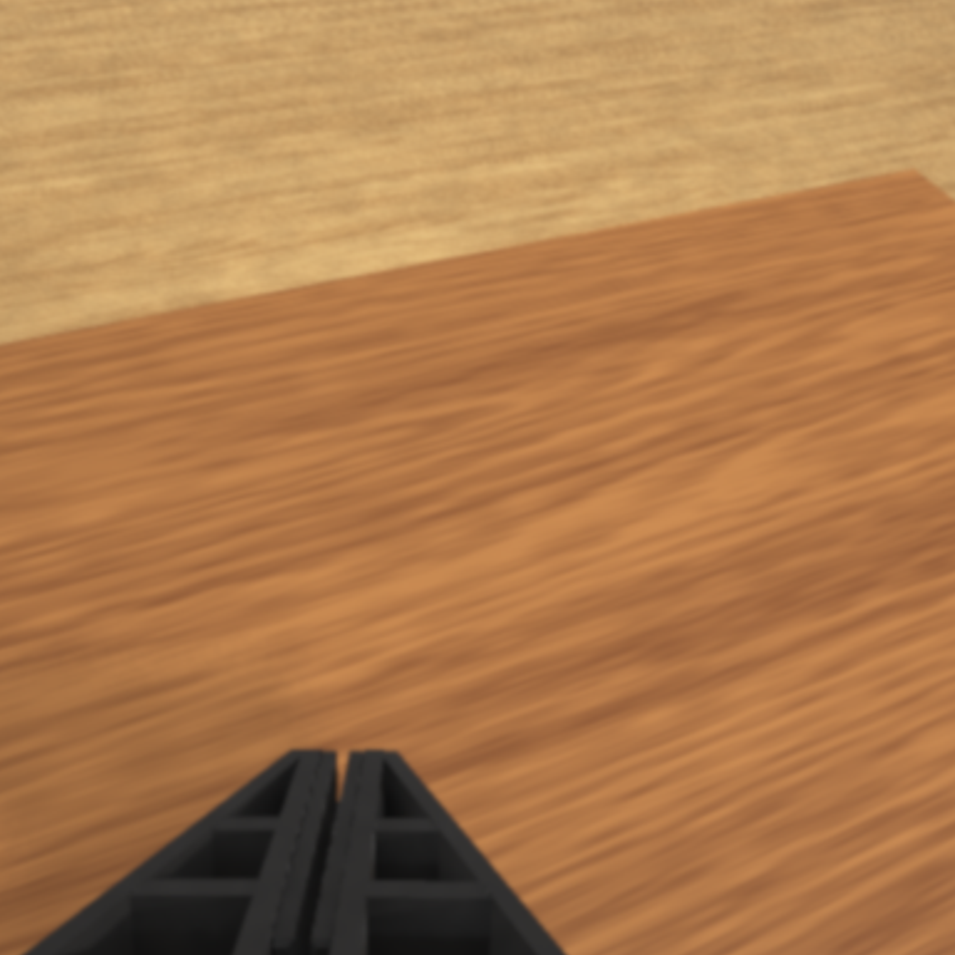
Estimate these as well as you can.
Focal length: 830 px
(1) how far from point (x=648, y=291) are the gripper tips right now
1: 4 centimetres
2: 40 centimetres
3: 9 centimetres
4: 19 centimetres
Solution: 4: 19 centimetres
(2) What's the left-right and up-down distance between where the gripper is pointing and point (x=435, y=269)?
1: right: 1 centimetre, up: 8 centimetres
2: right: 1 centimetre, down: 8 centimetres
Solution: 1: right: 1 centimetre, up: 8 centimetres
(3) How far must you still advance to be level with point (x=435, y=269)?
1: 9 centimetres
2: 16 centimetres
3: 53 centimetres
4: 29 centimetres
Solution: 2: 16 centimetres
